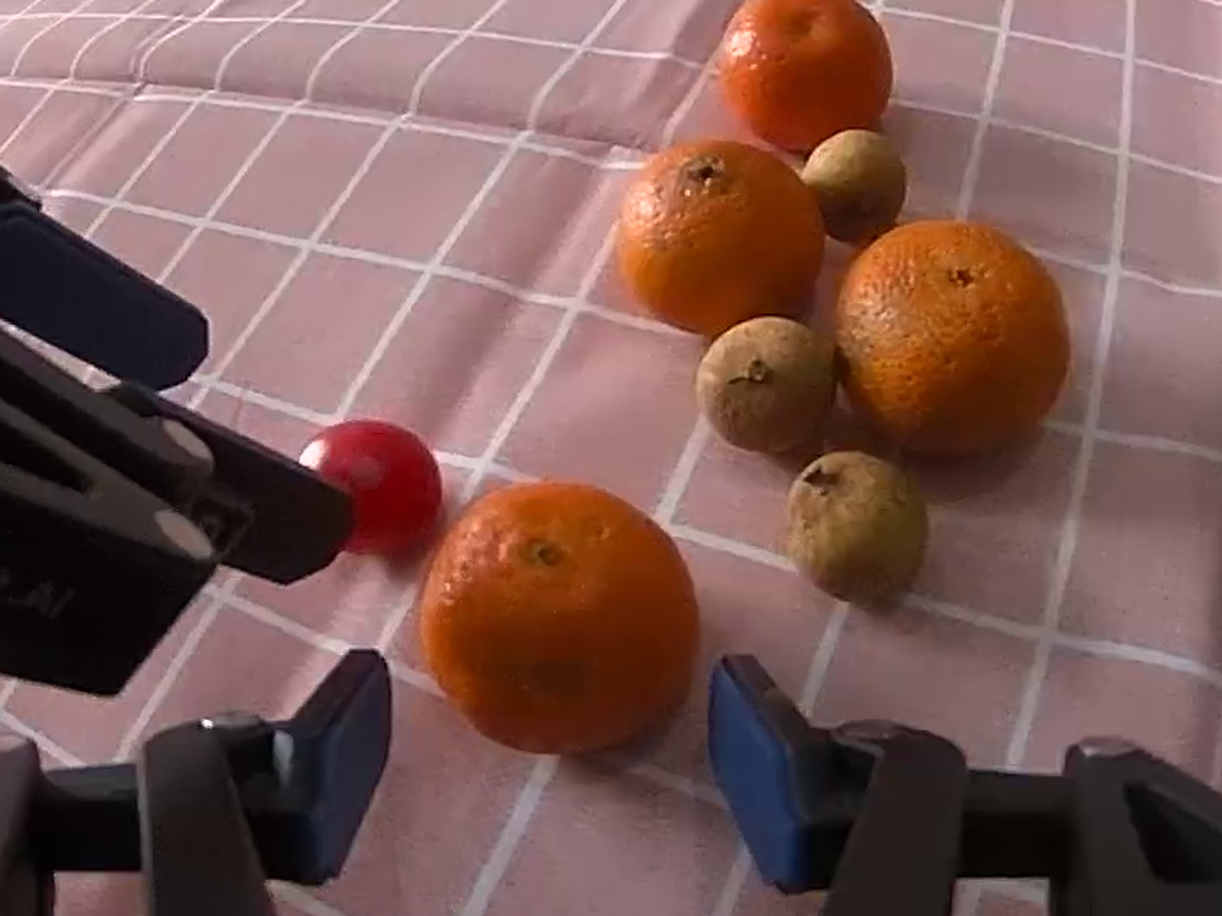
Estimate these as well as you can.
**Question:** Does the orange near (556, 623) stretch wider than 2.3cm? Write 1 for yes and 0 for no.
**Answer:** 1

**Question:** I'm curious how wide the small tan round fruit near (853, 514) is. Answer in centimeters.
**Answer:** about 2.4cm

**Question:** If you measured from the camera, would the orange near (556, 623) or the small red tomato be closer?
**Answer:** the orange

